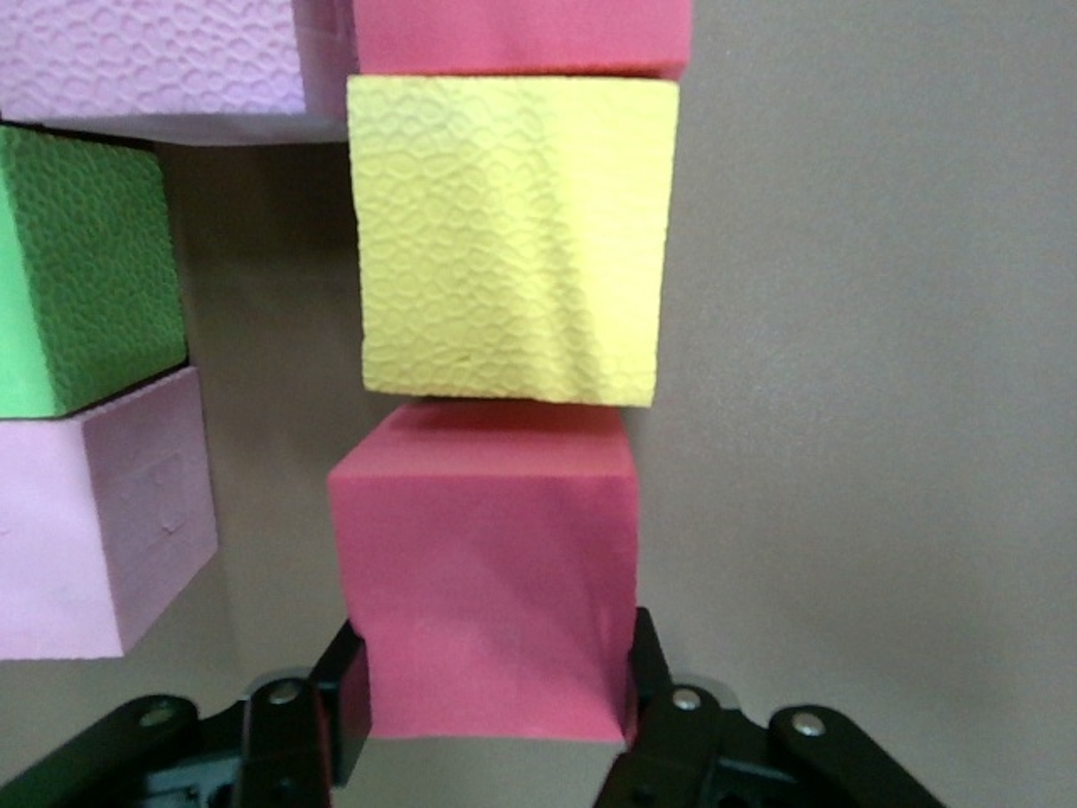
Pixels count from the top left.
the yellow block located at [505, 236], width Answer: 2.3 inches
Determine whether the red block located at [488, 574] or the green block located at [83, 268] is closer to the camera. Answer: the red block
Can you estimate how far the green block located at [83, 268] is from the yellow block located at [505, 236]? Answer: 4.1 inches
